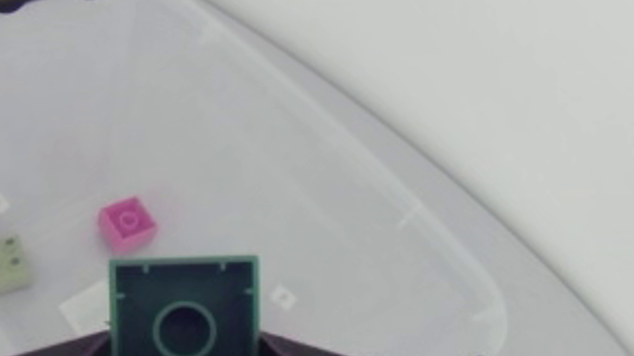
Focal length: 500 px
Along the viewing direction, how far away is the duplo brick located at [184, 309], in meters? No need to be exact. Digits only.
0.09
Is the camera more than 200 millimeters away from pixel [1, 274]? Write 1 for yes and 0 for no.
1
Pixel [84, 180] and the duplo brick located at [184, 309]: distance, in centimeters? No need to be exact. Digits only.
32
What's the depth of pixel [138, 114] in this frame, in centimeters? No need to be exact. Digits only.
32
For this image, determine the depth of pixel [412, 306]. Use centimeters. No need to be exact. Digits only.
25
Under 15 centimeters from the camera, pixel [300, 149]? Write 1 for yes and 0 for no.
0
